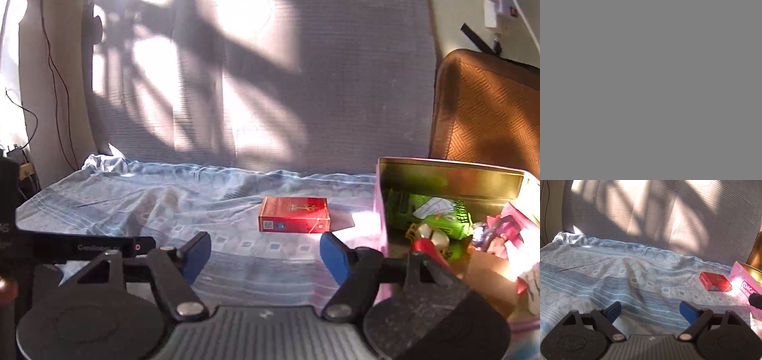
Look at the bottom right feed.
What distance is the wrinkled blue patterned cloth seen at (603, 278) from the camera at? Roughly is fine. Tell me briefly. Roughly 206 millimetres.
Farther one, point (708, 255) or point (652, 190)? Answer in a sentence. Point (708, 255), it's more distant.
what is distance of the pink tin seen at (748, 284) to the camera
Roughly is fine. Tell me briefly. 235 millimetres or so.
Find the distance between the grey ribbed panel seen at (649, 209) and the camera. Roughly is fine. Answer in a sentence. The camera is 315 millimetres from the grey ribbed panel seen at (649, 209).
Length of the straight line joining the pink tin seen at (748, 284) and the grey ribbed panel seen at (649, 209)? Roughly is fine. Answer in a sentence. They're about 371 millimetres apart.
